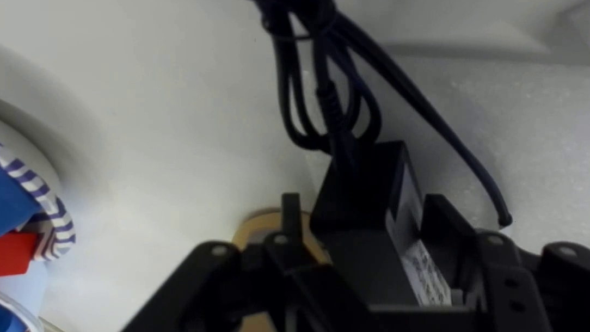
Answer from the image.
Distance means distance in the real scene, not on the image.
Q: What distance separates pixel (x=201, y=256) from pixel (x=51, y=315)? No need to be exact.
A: about 18 in
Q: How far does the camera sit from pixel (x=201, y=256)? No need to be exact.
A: about 4 in
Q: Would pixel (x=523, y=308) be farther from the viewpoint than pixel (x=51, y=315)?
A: no
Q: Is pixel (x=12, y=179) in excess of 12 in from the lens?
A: no
